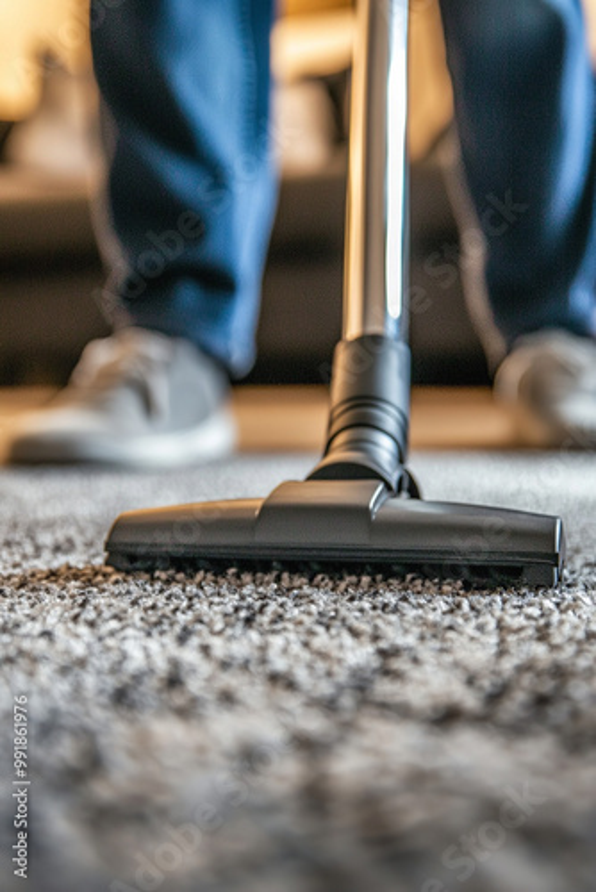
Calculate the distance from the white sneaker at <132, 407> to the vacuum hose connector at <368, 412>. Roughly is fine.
2 feet.
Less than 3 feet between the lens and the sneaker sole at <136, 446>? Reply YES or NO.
NO.
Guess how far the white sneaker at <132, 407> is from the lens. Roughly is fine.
4 feet.
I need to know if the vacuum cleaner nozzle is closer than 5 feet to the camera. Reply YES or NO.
YES.
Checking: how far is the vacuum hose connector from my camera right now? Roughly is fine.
3 feet.
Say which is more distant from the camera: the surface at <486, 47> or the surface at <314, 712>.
The surface at <486, 47>.
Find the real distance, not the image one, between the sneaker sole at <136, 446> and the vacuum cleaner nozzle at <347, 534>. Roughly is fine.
2 feet.
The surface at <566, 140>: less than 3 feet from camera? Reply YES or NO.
NO.
